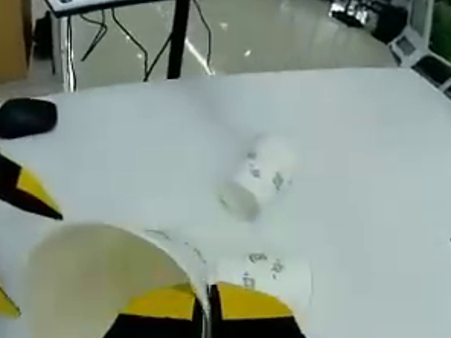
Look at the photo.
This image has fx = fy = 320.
I'm about to grab the paper cup near (265, 174). How wide is it?
1) 3.0 cm
2) 4.9 cm
2) 4.9 cm
Determine the length of the paper cup near (265, 174).
1) 25.0 cm
2) 9.9 cm
3) 15.7 cm
2) 9.9 cm
Which is nearer to the camera, would you say: the dark computer mouse near (22, 117) or the paper cup near (265, 174)?
1) the dark computer mouse
2) the paper cup
2) the paper cup
how far away is the dark computer mouse near (22, 117) from the paper cup near (265, 174)
1) 46.5 cm
2) 22.9 cm
3) 32.7 cm
3) 32.7 cm
